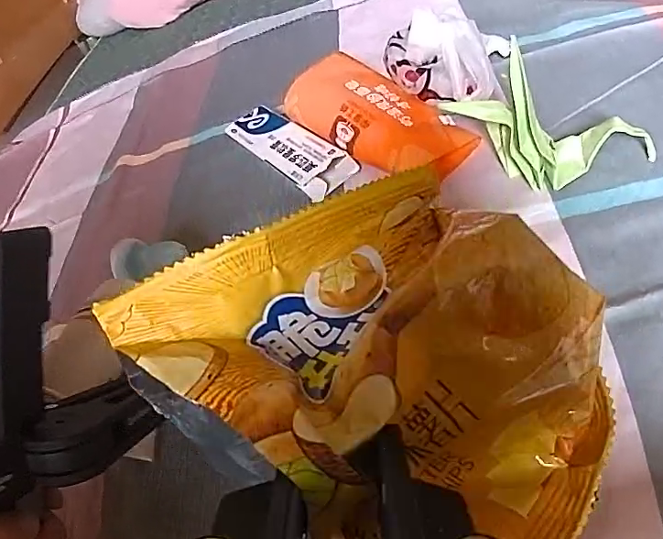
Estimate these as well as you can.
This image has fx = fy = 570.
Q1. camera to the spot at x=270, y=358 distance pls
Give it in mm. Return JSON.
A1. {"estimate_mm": 118}

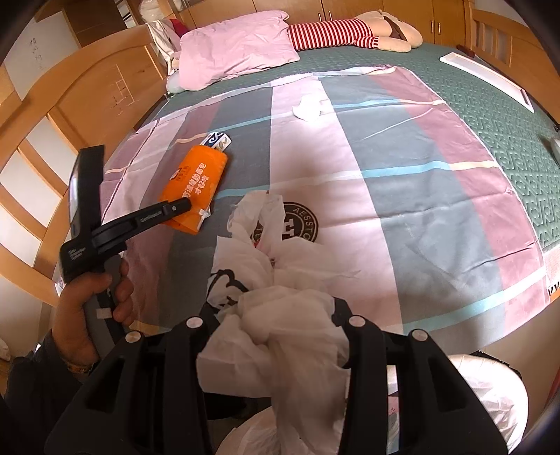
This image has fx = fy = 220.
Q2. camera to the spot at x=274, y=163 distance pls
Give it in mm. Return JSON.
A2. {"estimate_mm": 330}

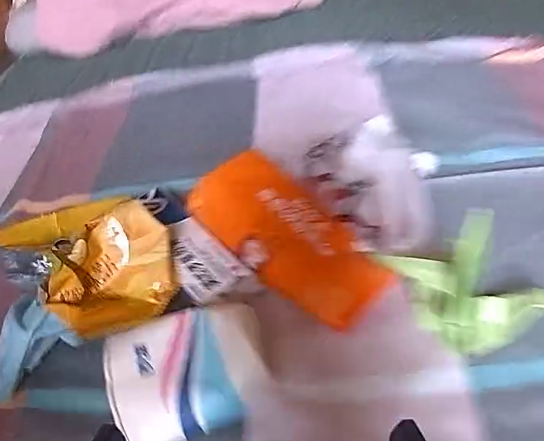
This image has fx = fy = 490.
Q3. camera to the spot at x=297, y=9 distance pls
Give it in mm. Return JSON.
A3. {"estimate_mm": 740}

